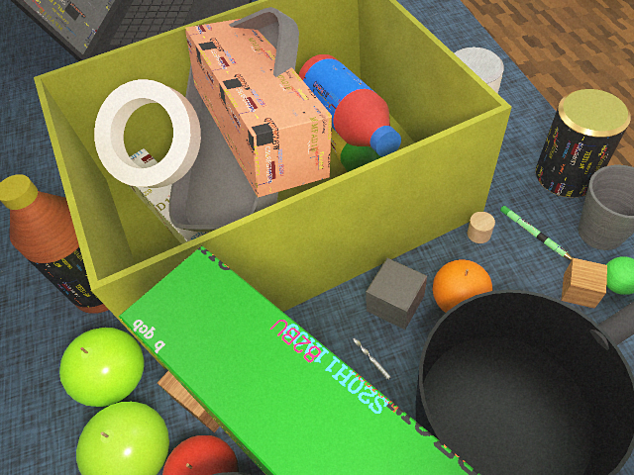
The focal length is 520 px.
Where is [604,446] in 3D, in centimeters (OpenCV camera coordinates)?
(24.3, 17.7, 43.5)

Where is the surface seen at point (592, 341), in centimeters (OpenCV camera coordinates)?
(23.9, 9.1, 44.7)

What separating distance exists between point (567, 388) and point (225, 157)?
1.359ft

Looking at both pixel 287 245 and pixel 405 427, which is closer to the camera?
pixel 405 427

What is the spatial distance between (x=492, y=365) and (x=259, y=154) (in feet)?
1.007

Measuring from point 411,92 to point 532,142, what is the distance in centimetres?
17.9

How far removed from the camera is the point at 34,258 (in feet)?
1.663

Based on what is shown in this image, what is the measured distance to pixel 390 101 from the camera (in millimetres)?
714

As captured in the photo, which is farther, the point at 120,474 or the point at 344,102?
the point at 344,102

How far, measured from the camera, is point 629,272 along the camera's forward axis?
20.52 inches

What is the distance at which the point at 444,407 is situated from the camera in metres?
0.498

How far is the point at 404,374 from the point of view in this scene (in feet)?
1.721

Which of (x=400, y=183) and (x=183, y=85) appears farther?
(x=183, y=85)

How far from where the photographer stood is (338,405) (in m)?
0.218

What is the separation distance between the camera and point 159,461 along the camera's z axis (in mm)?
465

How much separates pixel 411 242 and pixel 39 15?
65.4 cm

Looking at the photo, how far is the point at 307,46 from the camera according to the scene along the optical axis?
0.696 m
